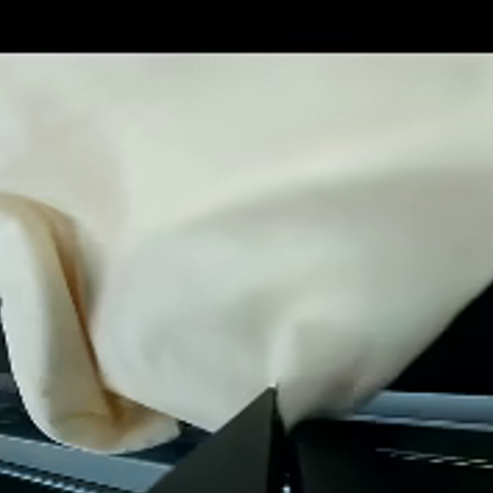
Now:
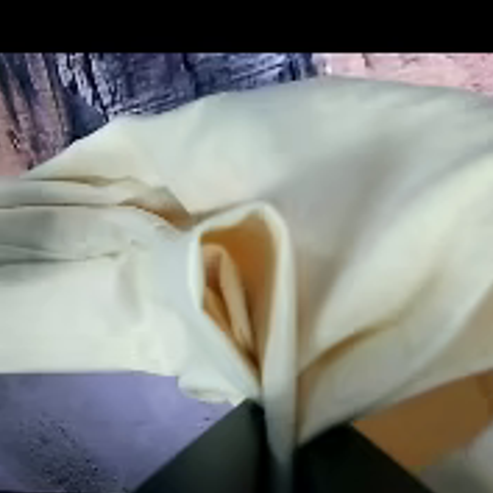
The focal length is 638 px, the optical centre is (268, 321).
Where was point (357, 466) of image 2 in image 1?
on the gripper
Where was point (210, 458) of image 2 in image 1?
on the gripper
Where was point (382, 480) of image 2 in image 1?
on the gripper
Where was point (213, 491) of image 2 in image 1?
on the gripper
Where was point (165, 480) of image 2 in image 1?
on the gripper
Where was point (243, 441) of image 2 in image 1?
on the gripper
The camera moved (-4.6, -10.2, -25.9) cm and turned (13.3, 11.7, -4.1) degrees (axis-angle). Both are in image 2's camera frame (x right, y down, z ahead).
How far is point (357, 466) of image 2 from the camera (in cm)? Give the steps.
In image 1: it moves with the camera, so can't triangulate
Estimated depth ≈ 11.7 cm
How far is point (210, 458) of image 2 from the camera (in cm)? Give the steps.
In image 1: it moves with the camera, so can't triangulate
Estimated depth ≈ 12.0 cm
